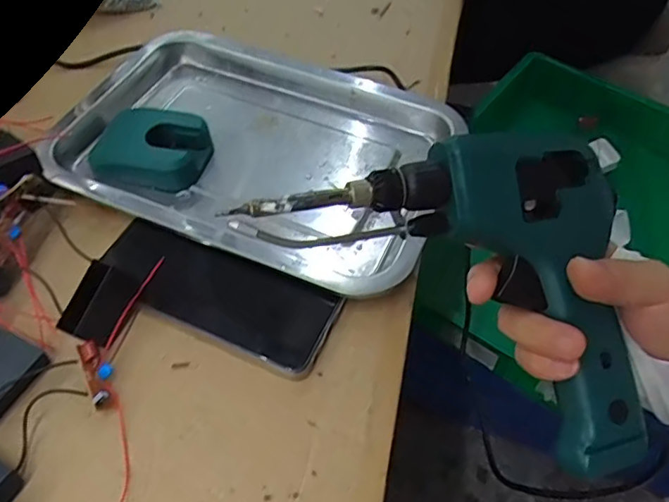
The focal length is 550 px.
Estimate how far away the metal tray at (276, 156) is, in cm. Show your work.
Opposite edges: (64, 115), (424, 244)
Real size ≈ 31.1 cm
Size in the image = √((424 − 64)² + (244 − 115)²) = 382 px
Distance from the camera = focal length × real size / size in the image = 550 × 31.1 / 382 = 44.8 cm
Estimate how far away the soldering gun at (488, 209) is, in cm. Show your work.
Opposite edges: (254, 200), (622, 470)
Real size ≈ 22.8 cm
Size in the image = √((622 − 254)² + (470 − 200)²) = 456 px
Distance from the camera = focal length × real size / size in the image = 550 × 22.8 / 456 = 27.5 cm
